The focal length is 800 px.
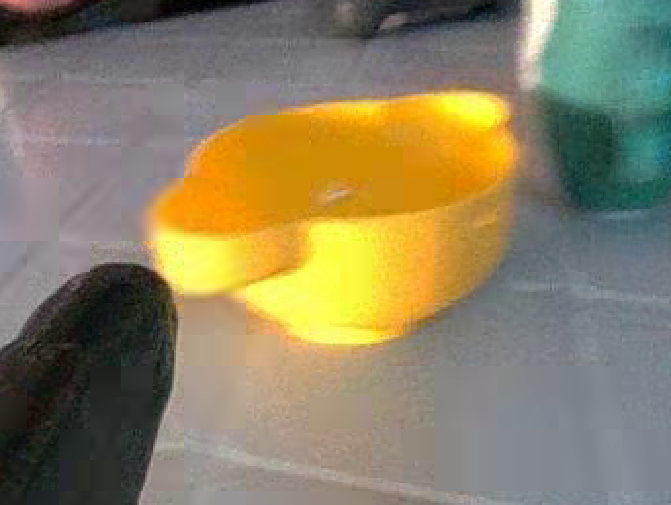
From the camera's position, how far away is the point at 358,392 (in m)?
0.241

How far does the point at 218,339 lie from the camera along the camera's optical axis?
0.885ft

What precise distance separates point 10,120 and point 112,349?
1.498ft

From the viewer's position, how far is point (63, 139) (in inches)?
17.94

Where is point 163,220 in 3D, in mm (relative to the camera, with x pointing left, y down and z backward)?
(48, -9, -226)

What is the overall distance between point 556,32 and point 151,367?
0.247 metres

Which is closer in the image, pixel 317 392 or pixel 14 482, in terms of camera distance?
pixel 14 482

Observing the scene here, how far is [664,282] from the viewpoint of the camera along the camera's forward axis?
28.3 centimetres

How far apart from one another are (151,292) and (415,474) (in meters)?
0.132

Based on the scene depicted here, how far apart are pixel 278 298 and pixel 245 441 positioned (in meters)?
0.042

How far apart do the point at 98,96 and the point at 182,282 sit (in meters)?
0.342

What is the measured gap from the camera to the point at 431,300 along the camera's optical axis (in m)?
0.241

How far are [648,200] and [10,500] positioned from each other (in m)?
0.302

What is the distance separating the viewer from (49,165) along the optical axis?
1.390ft

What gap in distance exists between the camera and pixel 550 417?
0.226m

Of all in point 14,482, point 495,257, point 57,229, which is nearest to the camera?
point 14,482

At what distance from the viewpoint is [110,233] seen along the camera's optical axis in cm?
34.8

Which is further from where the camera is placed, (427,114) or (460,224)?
(427,114)

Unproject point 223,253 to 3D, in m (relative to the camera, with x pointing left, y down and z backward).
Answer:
(0.030, 0.000, -0.213)

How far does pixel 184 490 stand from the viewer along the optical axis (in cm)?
21.1

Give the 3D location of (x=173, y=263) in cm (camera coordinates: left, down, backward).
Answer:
(4.5, 0.3, -22.1)

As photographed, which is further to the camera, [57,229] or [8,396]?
[57,229]

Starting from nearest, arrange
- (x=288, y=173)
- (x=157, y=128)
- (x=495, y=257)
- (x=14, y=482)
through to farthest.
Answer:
1. (x=14, y=482)
2. (x=495, y=257)
3. (x=288, y=173)
4. (x=157, y=128)
